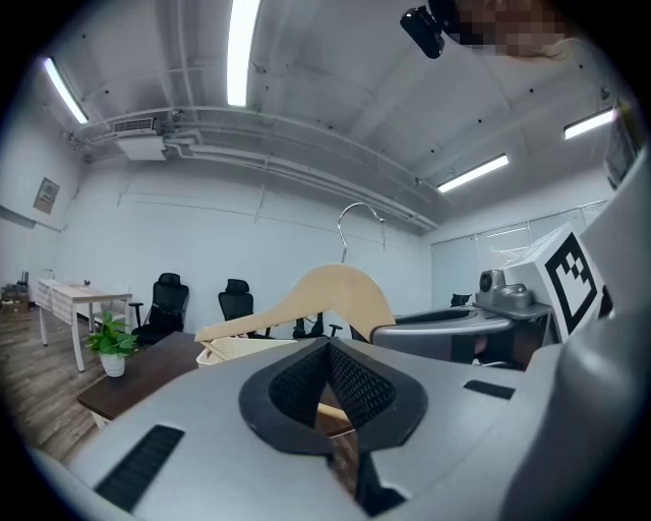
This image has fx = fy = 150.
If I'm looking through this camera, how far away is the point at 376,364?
72 mm.
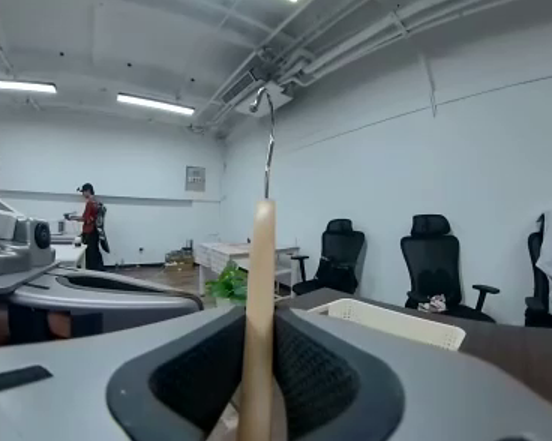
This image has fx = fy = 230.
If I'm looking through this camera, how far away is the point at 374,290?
2292 mm.
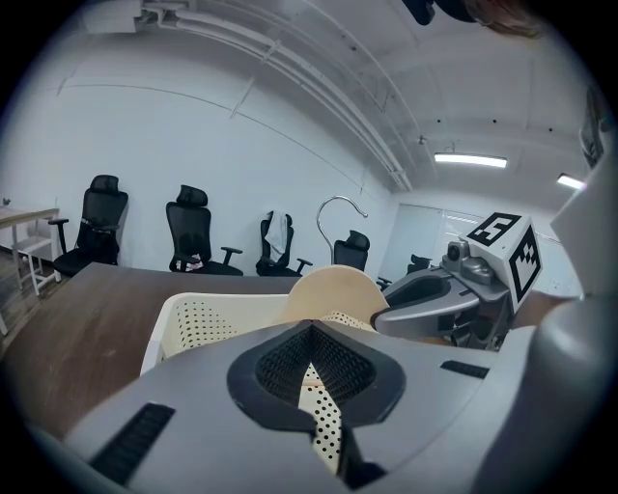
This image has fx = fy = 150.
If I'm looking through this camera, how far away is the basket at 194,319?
172 mm.
